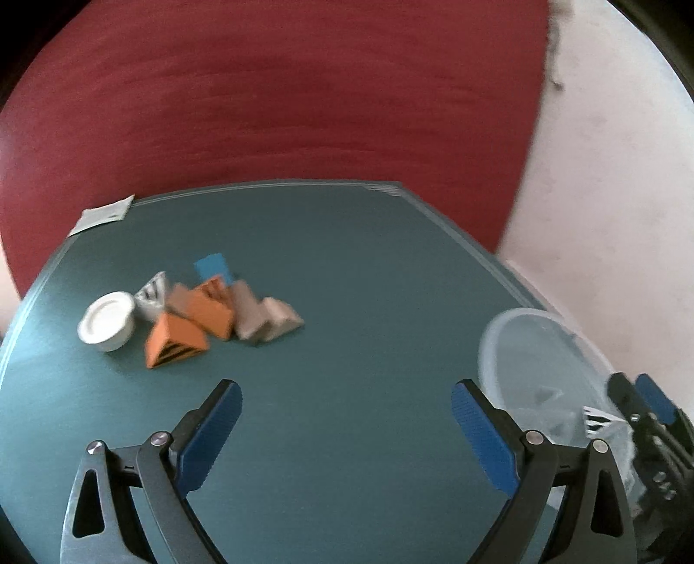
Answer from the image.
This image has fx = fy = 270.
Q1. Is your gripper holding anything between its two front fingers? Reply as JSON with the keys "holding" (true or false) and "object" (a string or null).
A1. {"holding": false, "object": null}

Q2. distance camera the spot at pixel x=507, y=474
(in inches)
A2. Approximately 2.1 in.

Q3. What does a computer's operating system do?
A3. It manages the computer's hardware and lets other programs run on it.

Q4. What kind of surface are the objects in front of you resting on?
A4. They are resting on a dark green tabletop.

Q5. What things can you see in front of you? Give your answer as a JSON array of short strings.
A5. ["orange blocks", "plain wood-coloured blocks", "black-and-white striped pieces", "blue block", "small round white container", "translucent plastic container", "pale flat piece at the table's edge", "dark green table", "red backdrop", "pale wall", "gripper fingers with blue pads"]

Q6. Can you tell how far the spot at pixel x=401, y=201 is from the camera in inches?
A6. Approximately 18.9 in.

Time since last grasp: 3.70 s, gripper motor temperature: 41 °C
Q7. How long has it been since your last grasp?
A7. It has been 3.70 seconds since my last grasp.

Q8. Range to the spot at pixel x=302, y=118 in inches?
A8. Approximately 16.6 in.

Q9. Is the red curtain @ x=282, y=87 farther from the camera than the green table @ x=347, y=260, or is it the other way around?
A9. The red curtain.

